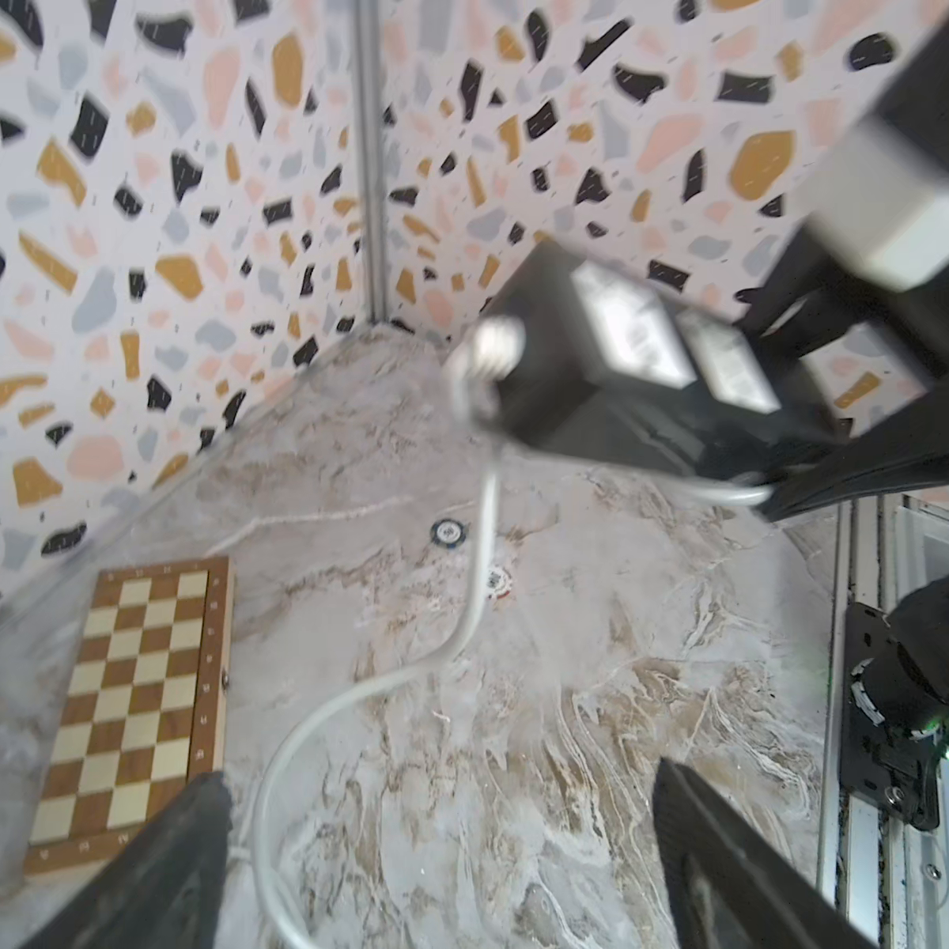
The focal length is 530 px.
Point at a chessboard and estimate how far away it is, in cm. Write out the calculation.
Position in the image: (140, 736)
Endpoints: (67, 700), (223, 740)
Size in pixels = √((223 - 67)² + (740 - 700)²) = 161 px
Real size ≈ 13.7 cm
Distance from the camera = focal length × real size / size in pixels = 530 × 13.7 / 161 = 45.1 cm
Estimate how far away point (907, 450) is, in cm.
17.8
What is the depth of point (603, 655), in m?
0.521
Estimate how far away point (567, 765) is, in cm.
45.5
